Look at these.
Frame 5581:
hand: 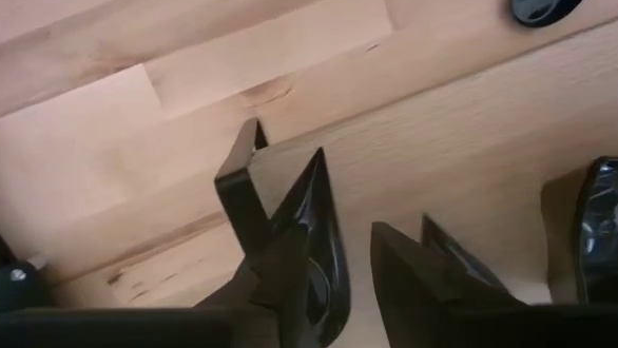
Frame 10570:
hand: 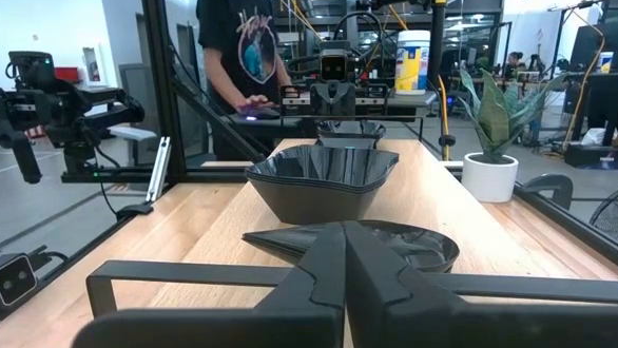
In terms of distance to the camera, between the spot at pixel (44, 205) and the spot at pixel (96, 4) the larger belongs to the spot at pixel (96, 4).
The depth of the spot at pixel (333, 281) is 6.7 centimeters.
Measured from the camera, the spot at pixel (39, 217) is 258.5 centimeters away.
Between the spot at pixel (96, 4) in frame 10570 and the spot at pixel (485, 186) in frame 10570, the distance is 541.1 centimeters.
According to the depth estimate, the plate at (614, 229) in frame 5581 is 13.1 centimeters from the camera.
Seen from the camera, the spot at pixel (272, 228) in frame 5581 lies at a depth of 11.5 centimeters.
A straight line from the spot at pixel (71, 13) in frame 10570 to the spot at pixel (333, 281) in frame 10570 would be 564.0 centimeters long.
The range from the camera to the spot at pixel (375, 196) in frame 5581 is 14.1 centimeters.
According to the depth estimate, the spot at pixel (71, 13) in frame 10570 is 434.4 centimeters from the camera.
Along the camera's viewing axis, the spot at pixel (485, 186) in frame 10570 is 64.0 centimeters out.
